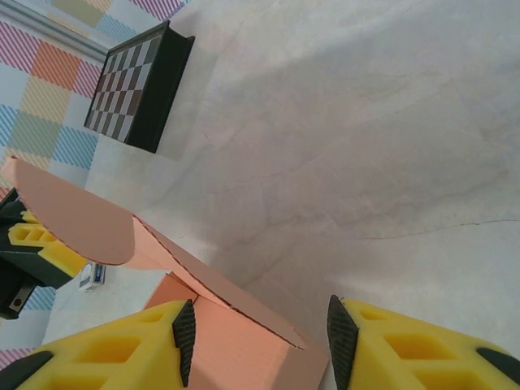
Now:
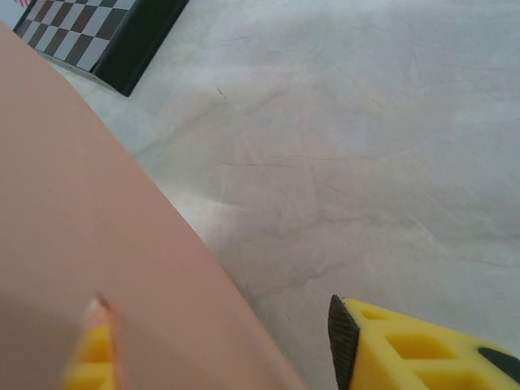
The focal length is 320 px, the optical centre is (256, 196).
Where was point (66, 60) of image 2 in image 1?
[112, 136]
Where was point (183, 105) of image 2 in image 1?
[186, 152]
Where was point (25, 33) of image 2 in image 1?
[91, 121]
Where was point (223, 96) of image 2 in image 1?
[208, 139]
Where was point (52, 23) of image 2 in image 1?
[104, 110]
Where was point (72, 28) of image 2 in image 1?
[114, 111]
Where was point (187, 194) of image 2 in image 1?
[192, 221]
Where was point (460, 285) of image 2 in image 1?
[353, 260]
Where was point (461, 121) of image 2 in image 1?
[351, 124]
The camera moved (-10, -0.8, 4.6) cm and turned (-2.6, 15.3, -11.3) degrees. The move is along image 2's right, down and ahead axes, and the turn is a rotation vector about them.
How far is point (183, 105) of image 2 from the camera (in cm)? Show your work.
Match in image 1: (186, 152)
Lens distortion: small
Without the rotation = (186, 152) rotated by (2.6, -15.3, 11.3) degrees = (101, 109)
Parallax in x = 101 − 183 = -82 px
Pixels from centre = 101 − 256 = -155 px
Depth = (focal length × move right − pixels from centre × move ahead) ÷ parallax = (320 × (-10) − (-155) × 4.6) ÷ (-82) = (-3200 − (-713)) ÷ (-82) = -2487 ÷ (-82) = 30.3 cm
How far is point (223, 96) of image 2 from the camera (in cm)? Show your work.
Match in image 1: (208, 139)
Lens distortion: small
Without the rotation = (208, 139) rotated by (2.6, -15.3, 11.3) degrees = (129, 101)
Parallax in x = 129 − 223 = -94 px
Pixels from centre = 129 − 256 = -127 px
Depth = (focal length × move right − pixels from centre × move ahead) ÷ parallax = (320 × (-10) − (-127) × 4.6) ÷ (-94) = (-3200 − (-584.2)) ÷ (-94) = -2615.8 ÷ (-94) = 27.8 cm
